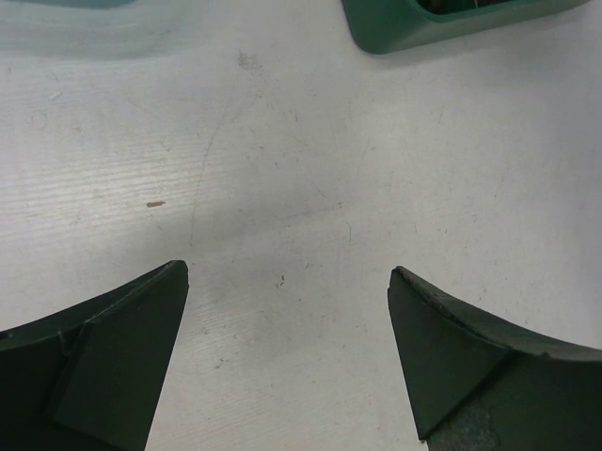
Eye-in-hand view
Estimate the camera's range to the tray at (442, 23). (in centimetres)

The depth is 25.6 centimetres.

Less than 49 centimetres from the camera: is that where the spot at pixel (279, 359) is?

yes

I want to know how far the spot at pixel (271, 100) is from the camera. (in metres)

Roughly 0.292 metres from the viewpoint.

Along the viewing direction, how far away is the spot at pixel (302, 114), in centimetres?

It's about 30.1 centimetres away.

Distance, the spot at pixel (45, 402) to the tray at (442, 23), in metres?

About 0.297 metres apart.

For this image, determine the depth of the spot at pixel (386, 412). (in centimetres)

It's roughly 33.9 centimetres from the lens.

